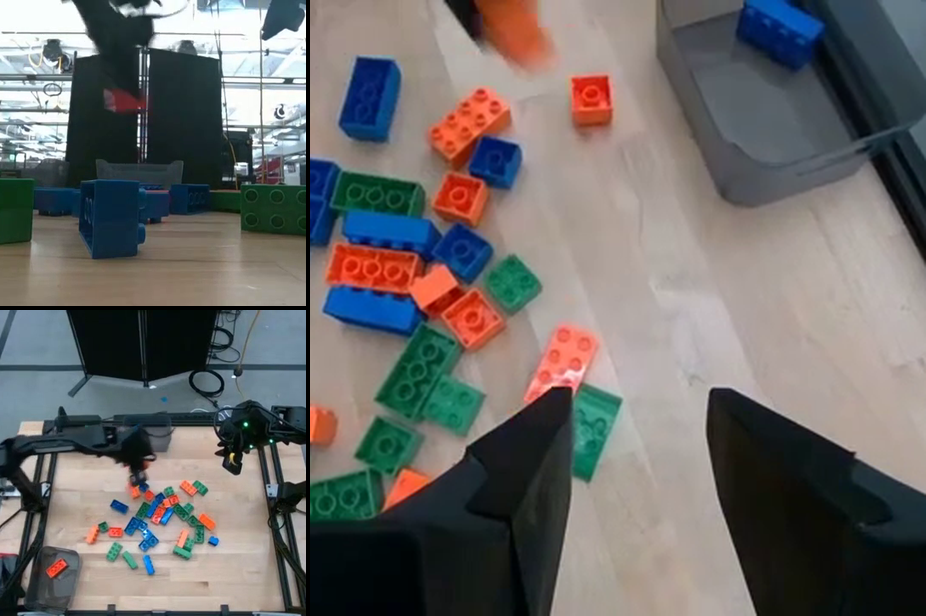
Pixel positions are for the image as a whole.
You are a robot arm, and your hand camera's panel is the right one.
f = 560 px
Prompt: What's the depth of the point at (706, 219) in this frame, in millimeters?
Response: Its depth is about 440 mm.

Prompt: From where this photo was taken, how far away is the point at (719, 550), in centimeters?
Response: About 37.7 cm from the camera.

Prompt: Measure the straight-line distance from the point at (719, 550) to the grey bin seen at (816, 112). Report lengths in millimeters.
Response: It comes to 353 mm.

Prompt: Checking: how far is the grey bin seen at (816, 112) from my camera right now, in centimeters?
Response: I'd estimate 46.7 cm.

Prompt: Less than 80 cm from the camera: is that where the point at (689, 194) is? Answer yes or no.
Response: yes

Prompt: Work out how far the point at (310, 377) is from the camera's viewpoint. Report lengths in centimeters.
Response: I'd estimate 39.9 cm.

